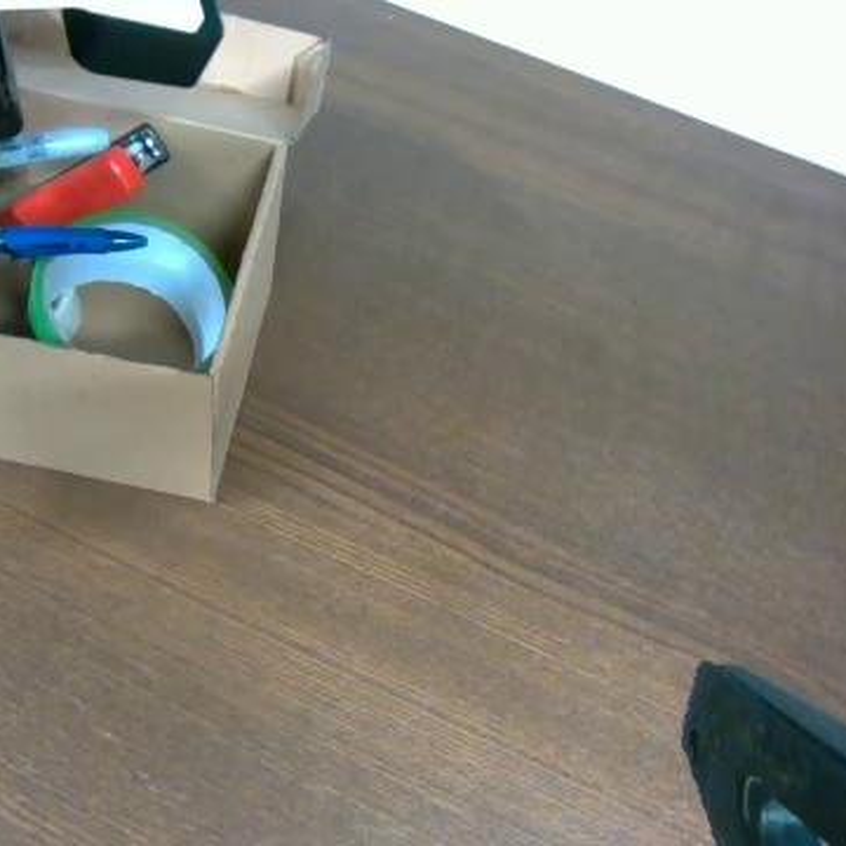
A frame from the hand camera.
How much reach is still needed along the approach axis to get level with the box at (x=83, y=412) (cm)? 20.4 centimetres or so.
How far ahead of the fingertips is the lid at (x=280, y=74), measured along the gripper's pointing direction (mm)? About 421 millimetres.
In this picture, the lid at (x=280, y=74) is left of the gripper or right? It's left for the lid at (x=280, y=74).
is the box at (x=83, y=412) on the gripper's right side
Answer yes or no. No
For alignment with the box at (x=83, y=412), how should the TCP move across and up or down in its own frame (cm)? Move the gripper 9.9 centimetres to the left and 5.1 centimetres down.
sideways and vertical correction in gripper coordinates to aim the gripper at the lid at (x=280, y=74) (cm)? The in-plane displacement from the gripper axis to the lid at (x=280, y=74) amounts to 3.2 centimetres to the left and 7.1 centimetres up.
